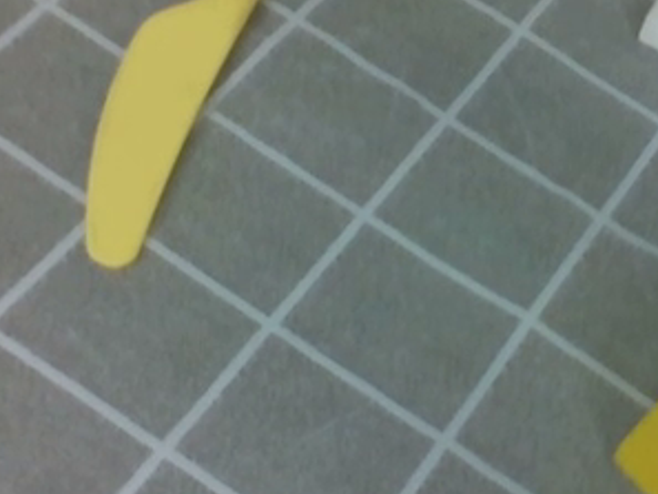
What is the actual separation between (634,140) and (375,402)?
0.108 m

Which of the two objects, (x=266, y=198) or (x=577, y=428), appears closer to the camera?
(x=577, y=428)

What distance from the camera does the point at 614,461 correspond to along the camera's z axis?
302 mm

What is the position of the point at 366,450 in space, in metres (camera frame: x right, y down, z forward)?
(0.008, 0.045, 0.296)

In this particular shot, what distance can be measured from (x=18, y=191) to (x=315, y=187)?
68mm

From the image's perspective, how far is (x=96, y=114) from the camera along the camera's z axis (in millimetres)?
331

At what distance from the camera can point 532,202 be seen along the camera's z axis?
33.7cm

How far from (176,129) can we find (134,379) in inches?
2.60

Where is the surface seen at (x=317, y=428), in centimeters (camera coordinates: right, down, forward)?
(-0.2, 4.0, 29.7)

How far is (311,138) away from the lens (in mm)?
337

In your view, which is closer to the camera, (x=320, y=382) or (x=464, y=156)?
(x=320, y=382)

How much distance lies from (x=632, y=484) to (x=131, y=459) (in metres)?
0.111

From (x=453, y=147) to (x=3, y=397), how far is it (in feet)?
0.414

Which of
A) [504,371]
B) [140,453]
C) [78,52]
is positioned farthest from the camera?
[78,52]

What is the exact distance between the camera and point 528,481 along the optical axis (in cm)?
29.7

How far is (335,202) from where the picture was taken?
328 millimetres

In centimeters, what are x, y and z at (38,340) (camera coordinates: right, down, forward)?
(-6.2, 2.0, 29.9)

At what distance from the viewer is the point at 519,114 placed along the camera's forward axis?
1.153 feet

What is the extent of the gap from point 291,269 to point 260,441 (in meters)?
0.044

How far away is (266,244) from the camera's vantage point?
1.047 ft

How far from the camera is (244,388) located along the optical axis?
0.299 metres

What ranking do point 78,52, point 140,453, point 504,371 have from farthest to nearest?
1. point 78,52
2. point 504,371
3. point 140,453

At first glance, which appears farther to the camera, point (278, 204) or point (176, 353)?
point (278, 204)
